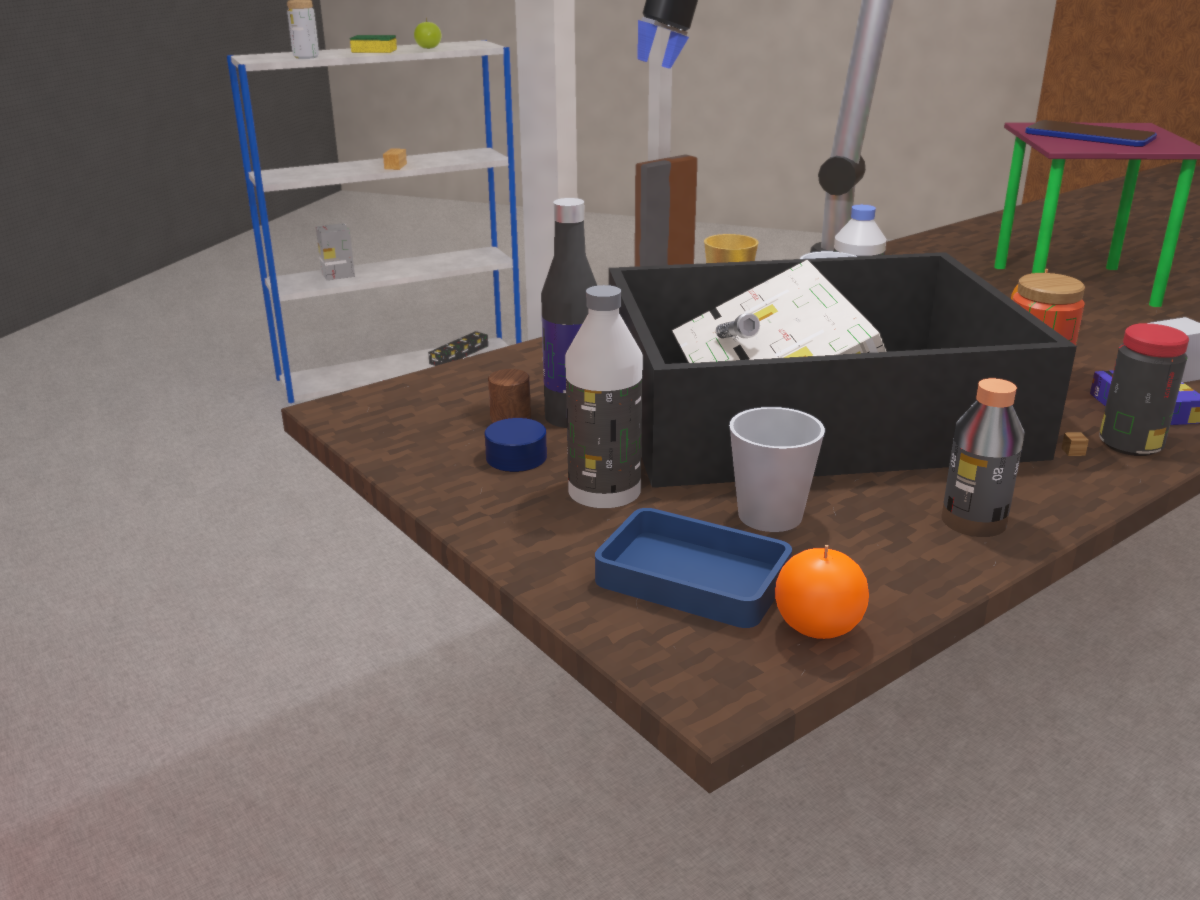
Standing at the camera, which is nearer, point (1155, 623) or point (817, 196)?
point (1155, 623)

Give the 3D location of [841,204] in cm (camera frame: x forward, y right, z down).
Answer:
(154.9, 34.2, -34.8)

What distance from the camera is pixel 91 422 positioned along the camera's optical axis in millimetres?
2779

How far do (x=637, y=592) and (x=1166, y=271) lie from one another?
38.64 inches

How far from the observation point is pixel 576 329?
3.596 ft

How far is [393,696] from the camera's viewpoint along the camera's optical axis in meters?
1.83

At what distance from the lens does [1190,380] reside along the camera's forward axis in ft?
4.08

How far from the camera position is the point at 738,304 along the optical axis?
1207 mm

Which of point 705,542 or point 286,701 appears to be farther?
point 286,701

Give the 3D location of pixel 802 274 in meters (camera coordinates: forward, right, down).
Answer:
(1.191, 0.221, -0.191)

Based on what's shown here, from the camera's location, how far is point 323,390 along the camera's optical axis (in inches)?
114.59

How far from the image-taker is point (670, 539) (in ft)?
3.09

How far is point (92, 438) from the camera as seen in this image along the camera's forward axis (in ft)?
8.85

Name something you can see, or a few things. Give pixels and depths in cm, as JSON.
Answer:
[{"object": "cylinder", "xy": [515, 444], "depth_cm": 104.7}, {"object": "cup", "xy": [774, 469], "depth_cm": 92.1}]

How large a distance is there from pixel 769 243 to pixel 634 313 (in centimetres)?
316.1

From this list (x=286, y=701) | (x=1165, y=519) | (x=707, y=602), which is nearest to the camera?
(x=707, y=602)

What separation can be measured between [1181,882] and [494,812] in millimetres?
948

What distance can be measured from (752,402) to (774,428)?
0.04 metres
